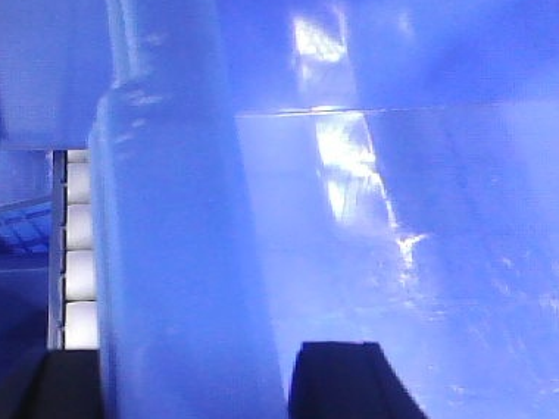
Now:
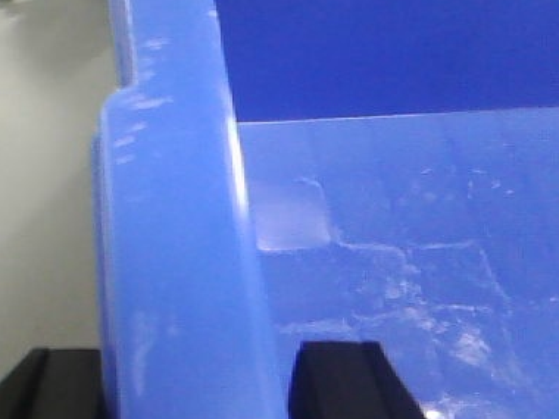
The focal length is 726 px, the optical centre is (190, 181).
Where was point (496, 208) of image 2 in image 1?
[494, 203]
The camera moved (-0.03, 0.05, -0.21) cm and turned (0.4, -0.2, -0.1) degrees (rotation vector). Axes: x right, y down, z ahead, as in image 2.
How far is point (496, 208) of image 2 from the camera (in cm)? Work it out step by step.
In image 1: (494, 203)
Lens distortion: small
Without the rotation = (494, 203) rotated by (-0.4, 0.2, 0.1) degrees = (497, 209)
Shift in x = 497 - 496 = 1 px, too small to triangulate
Estimated depth ≈ 31.1 cm
